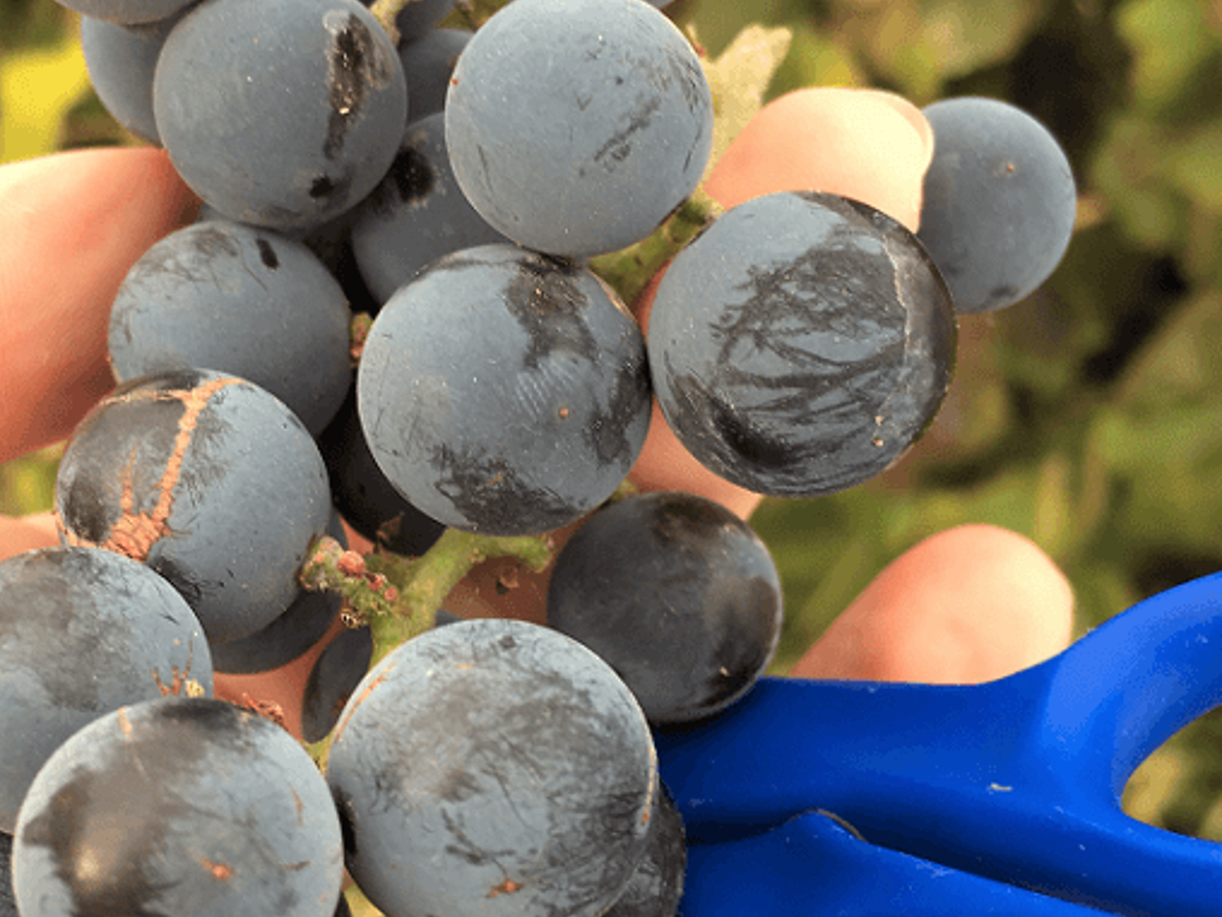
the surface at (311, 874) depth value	77 mm
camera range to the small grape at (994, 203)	114 mm
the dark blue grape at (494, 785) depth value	79 mm
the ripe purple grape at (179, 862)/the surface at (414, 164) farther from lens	the surface at (414, 164)
